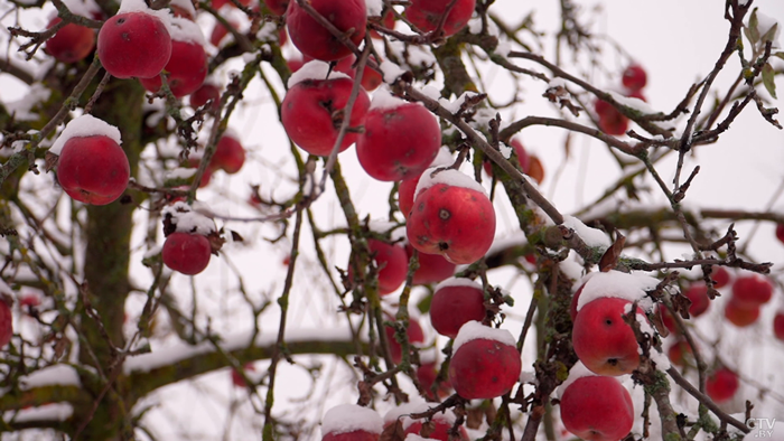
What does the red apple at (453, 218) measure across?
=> 67 mm
